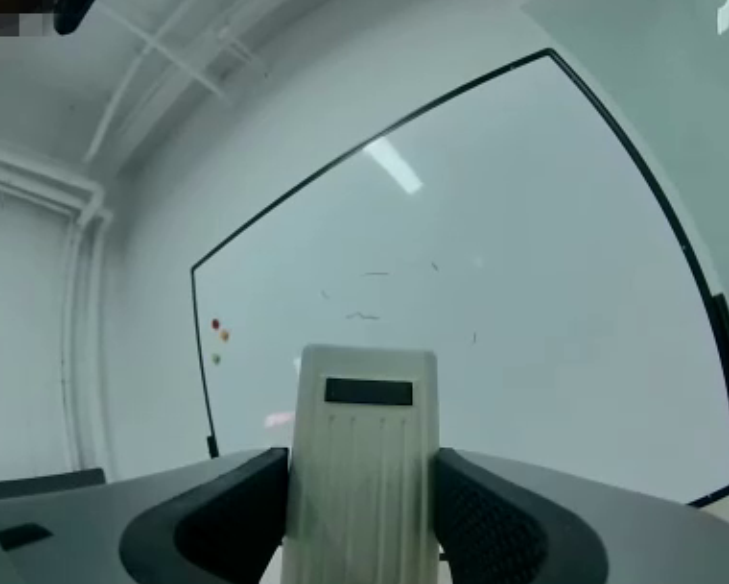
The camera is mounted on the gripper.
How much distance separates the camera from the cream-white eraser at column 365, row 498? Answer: 3.6 inches
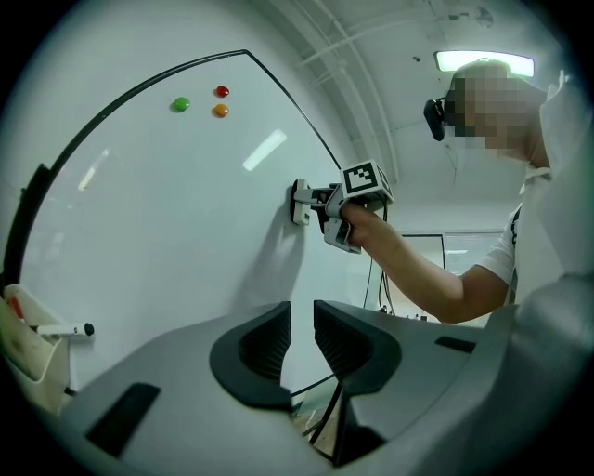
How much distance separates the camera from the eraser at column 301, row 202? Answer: 12.4 inches
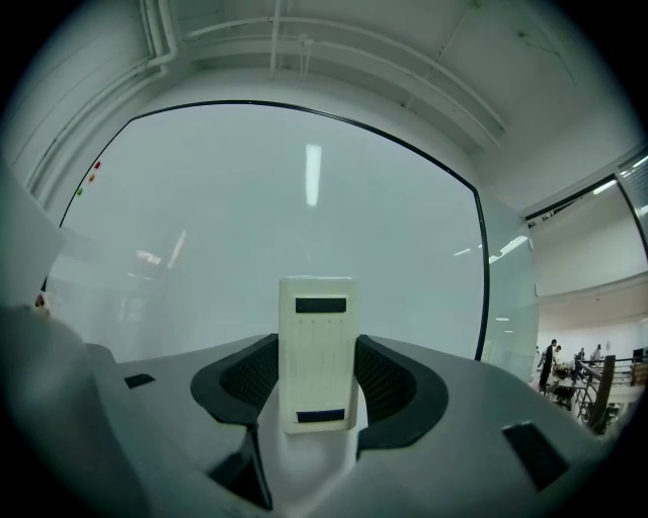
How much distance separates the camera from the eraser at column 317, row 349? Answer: 3.3 inches
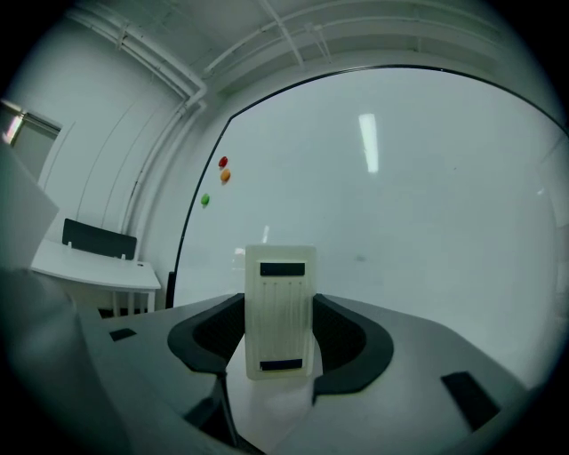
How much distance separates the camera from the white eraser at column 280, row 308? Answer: 3.3 inches
